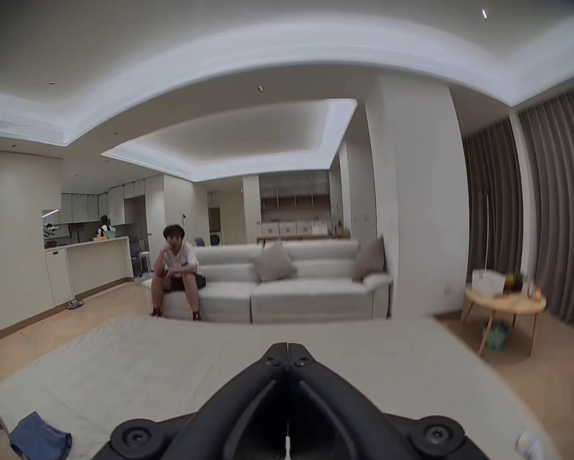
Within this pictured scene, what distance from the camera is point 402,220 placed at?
1.70 metres

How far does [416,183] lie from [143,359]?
222.2 centimetres

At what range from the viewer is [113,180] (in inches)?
163.59

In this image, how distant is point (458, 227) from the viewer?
1.64 m

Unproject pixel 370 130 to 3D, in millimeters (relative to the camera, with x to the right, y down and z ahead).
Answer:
(923, -1136, 2202)

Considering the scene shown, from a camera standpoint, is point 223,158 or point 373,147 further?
point 223,158

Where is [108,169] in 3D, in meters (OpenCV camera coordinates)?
(-3.575, -1.328, 3.356)

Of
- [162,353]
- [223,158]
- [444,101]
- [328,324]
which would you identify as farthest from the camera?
[223,158]

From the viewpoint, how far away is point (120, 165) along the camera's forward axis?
334.9 centimetres

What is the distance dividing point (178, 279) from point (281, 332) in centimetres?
165.0

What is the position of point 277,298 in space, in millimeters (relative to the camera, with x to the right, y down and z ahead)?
(-91, 635, 1957)

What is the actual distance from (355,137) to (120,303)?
15.304 feet

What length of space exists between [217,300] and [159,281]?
27.01 inches

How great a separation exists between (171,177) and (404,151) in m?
5.19

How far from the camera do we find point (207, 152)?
4597mm

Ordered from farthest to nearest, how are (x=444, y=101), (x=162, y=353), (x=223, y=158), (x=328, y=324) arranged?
1. (x=223, y=158)
2. (x=444, y=101)
3. (x=328, y=324)
4. (x=162, y=353)

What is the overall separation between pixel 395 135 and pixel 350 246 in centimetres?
133.2

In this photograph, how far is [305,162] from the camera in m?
5.40

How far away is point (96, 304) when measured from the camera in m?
2.42

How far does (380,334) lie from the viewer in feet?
2.92

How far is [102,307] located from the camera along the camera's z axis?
2.34 metres

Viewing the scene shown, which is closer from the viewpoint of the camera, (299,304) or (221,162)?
(299,304)

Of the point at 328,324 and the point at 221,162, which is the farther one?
the point at 221,162
